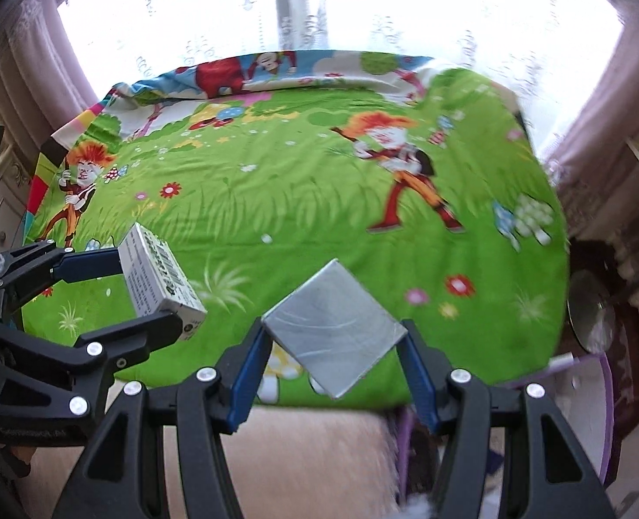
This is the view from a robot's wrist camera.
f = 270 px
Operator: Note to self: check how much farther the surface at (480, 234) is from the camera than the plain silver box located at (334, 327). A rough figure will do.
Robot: 18 cm
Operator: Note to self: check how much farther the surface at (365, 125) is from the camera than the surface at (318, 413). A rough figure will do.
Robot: 19 cm
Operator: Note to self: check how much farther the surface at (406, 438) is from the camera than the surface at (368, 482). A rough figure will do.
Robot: 4 cm
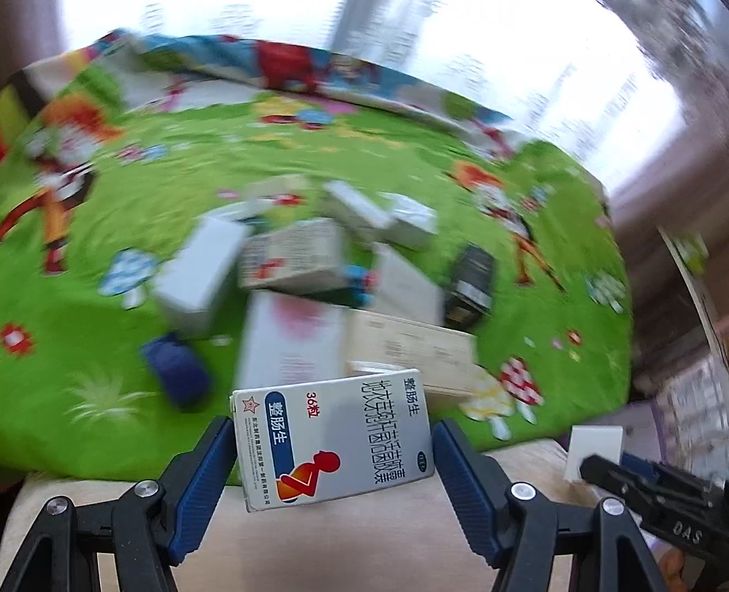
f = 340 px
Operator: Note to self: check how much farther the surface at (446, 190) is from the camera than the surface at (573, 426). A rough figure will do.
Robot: 14 cm
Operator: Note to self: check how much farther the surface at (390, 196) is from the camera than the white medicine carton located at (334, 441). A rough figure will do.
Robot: 30 cm
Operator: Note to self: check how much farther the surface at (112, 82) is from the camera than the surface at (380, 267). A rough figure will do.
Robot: 6 cm
